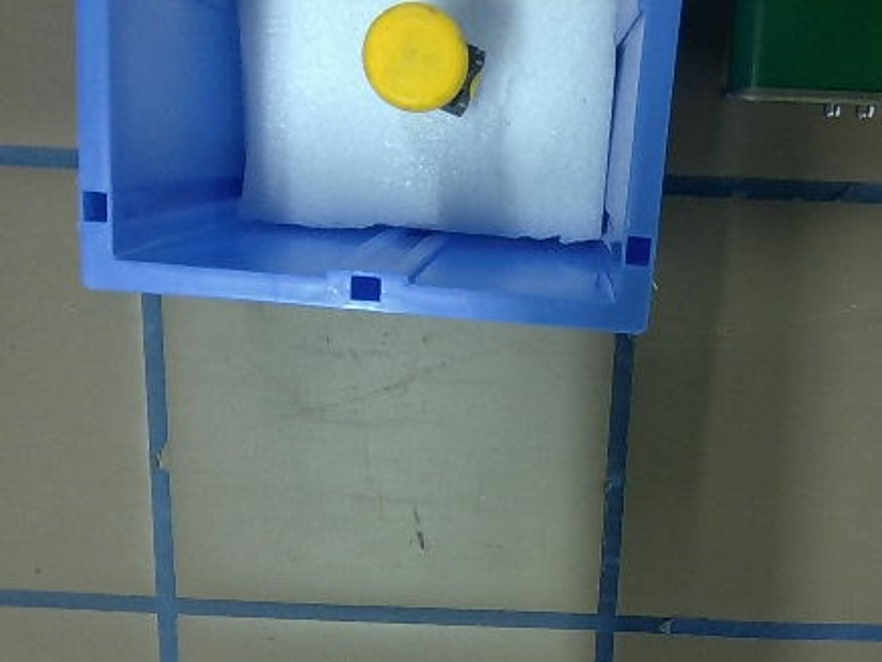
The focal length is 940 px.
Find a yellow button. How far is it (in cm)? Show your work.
Position in the image: (416, 49)
Edges: (414, 3), (414, 109)
Size in the image = 109 − 3 = 106 px
Physical size ≈ 3.8 cm
Depth = focal length × physical size / size in the image = 940 × 3.8 / 106 = 33.7 cm
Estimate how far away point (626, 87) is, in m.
0.360
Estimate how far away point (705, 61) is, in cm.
44.7
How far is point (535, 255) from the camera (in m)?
0.417
